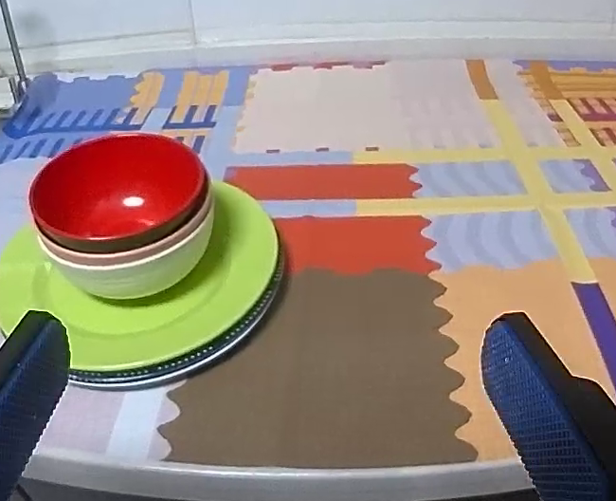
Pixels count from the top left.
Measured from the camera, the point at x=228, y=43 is 0.703 m away.
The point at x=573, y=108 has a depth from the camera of 0.607 m.
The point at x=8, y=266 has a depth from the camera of 0.399 m.
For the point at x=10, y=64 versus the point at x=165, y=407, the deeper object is the point at x=10, y=64.
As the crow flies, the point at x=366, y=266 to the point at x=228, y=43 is 0.414 m.
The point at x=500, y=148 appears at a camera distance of 0.546 m.
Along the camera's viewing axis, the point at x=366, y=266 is 0.426 m out.
